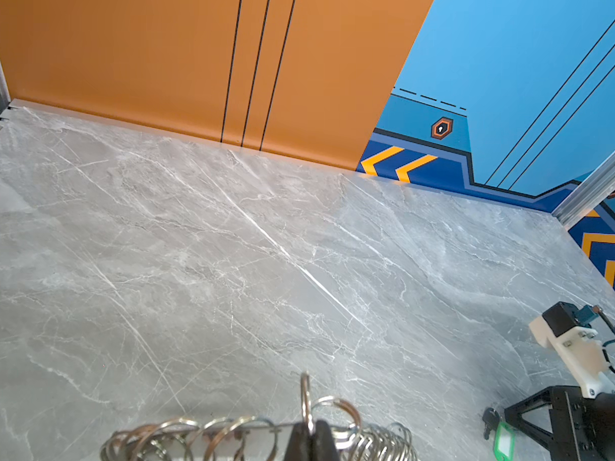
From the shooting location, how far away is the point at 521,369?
1.555ft

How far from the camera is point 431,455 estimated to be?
1.161 ft

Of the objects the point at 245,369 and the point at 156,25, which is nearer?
the point at 245,369

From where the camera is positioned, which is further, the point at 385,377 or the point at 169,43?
the point at 169,43

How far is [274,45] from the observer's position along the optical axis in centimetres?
53.8

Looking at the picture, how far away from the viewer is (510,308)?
555 millimetres

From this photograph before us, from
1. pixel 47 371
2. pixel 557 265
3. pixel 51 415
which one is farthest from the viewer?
pixel 557 265

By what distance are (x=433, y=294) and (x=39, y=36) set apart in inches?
26.59

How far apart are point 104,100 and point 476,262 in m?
0.687

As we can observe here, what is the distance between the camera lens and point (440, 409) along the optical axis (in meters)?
0.394

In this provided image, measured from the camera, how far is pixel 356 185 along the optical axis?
653mm

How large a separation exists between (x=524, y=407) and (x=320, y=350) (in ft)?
0.796

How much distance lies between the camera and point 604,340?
340 mm

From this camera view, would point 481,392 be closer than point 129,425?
No

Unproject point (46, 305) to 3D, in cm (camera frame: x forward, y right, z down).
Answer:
(33.8, -26.1, 7.0)

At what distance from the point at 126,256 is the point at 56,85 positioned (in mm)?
330

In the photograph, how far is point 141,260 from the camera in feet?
1.324

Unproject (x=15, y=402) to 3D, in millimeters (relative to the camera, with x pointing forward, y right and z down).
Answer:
(279, -243, 135)

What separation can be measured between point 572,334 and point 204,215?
0.459 metres

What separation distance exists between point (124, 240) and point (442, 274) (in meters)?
0.474

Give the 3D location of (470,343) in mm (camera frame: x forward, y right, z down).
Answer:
(475, 233, 153)

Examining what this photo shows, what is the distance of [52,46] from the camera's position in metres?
0.506

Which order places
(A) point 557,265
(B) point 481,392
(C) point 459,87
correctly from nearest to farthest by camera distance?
(B) point 481,392
(C) point 459,87
(A) point 557,265
